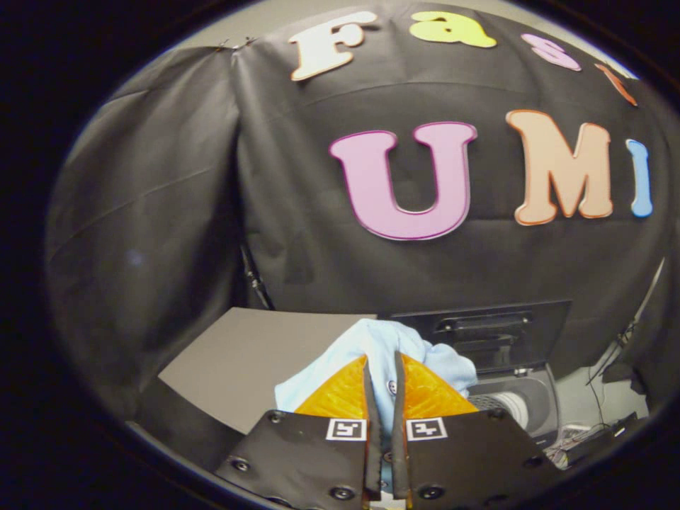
Question: the washer located at (523, 404) vs the surface at (225, 268), which is further away
Format: JSON
Answer: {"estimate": "surface at (225, 268)"}

Question: Depth estimate for the surface at (466, 113), please. Measure in centimetres. A rough figure will do. Format: JSON
Answer: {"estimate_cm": 34}

Question: Measure the straight-line distance from the washer located at (523, 404) to the surface at (533, 127). Measure in centimetres. A rough figure will do. Format: JSON
Answer: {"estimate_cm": 69}

Question: the depth at the surface at (533, 127)? Measure in centimetres. A rough figure will do. Format: JSON
Answer: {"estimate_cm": 27}

Question: Please give distance of the surface at (293, 303) from the surface at (525, 308). Measure in centimetres. A rough figure will do. Format: JSON
Answer: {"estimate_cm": 60}

Question: Which one is closer to the lens, the surface at (366, 275) or the surface at (501, 132), in this image? Format: JSON
Answer: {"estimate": "surface at (501, 132)"}

Question: Calculate the distance from the surface at (466, 113) to the surface at (501, 132). Measure in centimetres. A rough figure will do. Format: JSON
Answer: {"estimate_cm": 9}

